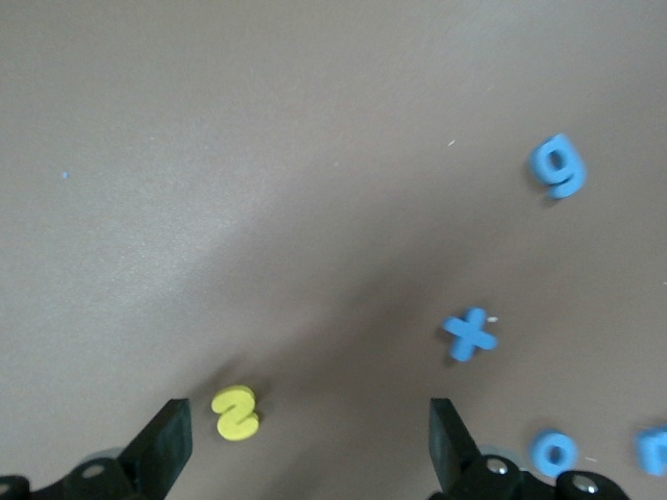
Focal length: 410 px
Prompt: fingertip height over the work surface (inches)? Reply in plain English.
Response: The tool tip's height over the work surface is 1.8 inches.

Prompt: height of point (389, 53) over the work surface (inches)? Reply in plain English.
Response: Point (389, 53) is 0.0 inches above the work surface.

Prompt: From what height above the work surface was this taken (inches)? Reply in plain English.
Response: The camera is 8.3 inches above the work surface.

